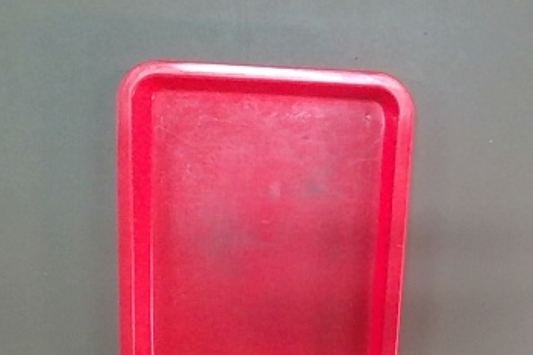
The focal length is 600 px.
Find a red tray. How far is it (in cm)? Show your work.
Position in the image: (264, 176)
Endpoints: (120, 233), (403, 248)
Apparent span = sqrt((403 - 120)^2 + (248 - 233)^2) = 283 px
Actual span: about 26.3 cm
Distance = focal length * actual span / apparent span = 600 * 26.3 / 283 = 55.8 cm
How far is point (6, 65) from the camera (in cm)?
54.4
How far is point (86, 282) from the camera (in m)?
0.58
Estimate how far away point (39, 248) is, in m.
0.57
